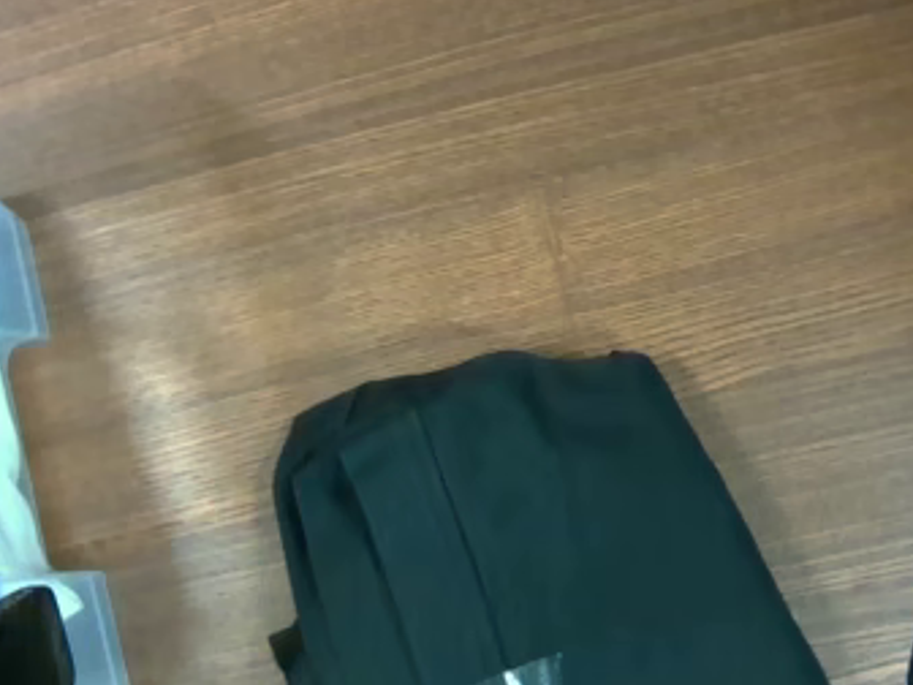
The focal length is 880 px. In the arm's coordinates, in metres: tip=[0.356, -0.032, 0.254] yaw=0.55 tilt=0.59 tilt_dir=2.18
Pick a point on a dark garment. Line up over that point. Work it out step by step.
Dark garment: at (509, 520)
Where the gripper would land: (536, 510)
Error right in the picture ≈ -0.009 m
Error up in the picture ≈ -0.004 m
Picture right, in the arm's axes = (cos(yaw), sin(yaw)) = (cos(0.55), sin(0.55)) = (0.853, 0.523)
Picture up, in the arm's axes = (-sin(yaw), cos(yaw)) = (-0.523, 0.853)
Move = error right × picture right + error up × picture up = -0.009 × (0.853, 0.523) + (-0.004) × (-0.523, 0.853) = (-0.006, -0.008) m
Goal = tip + move = (0.356, -0.032) + (-0.006, -0.008) = (0.350, -0.040) m
Distance to move = √((-0.006)² + (-0.008)²) = 0.010 m
Lined up before moving (within 0.02 m)? 0.010 < 0.02, so yes
